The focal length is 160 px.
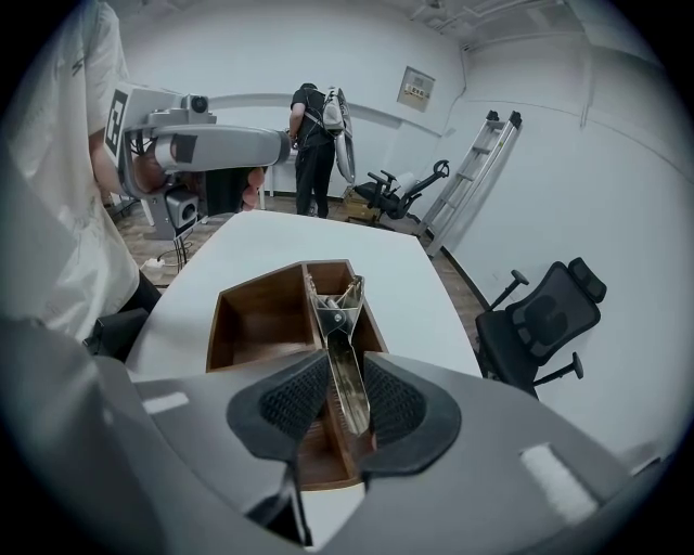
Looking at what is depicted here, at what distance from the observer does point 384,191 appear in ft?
16.16

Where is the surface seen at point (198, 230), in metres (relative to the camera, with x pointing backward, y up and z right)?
(-3.936, 1.260, -4.278)

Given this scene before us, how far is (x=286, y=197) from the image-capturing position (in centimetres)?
648.0

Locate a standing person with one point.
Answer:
(316,129)

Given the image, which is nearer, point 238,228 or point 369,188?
point 238,228

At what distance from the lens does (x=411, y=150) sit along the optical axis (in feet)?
21.80

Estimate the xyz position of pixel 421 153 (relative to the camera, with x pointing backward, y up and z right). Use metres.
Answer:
(-6.741, 6.029, 4.057)

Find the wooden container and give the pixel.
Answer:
[261,320]

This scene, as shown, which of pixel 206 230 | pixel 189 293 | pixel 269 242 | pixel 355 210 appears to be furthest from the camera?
pixel 355 210

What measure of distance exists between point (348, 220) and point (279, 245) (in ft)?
17.10

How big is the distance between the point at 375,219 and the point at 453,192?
363.4cm

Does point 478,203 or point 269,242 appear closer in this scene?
point 269,242

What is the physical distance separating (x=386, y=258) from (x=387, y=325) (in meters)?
0.54

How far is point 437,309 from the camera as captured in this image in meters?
0.92

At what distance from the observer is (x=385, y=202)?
4.85m

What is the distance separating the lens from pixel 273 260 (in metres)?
0.95

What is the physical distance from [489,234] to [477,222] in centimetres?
70.0

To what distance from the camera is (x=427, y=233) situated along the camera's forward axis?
7.31m

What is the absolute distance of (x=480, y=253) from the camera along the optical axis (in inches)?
195.49
